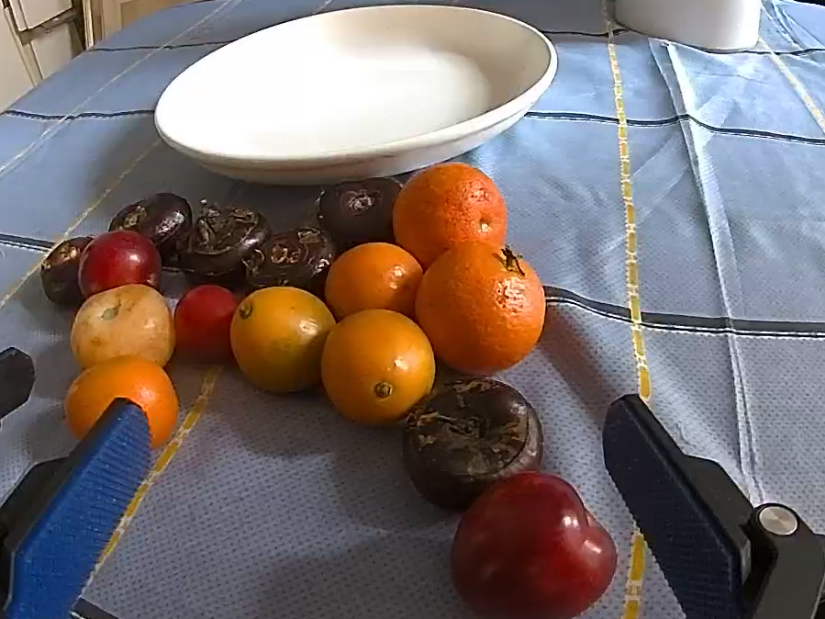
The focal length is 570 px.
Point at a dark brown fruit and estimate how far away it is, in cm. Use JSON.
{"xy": [474, 435], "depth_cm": 15.3}
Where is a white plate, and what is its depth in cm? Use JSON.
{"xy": [362, 91], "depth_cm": 38.2}
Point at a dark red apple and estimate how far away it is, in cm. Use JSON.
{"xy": [530, 556], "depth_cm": 10.9}
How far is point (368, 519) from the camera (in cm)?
15.5
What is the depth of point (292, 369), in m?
0.184
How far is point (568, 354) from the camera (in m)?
0.192
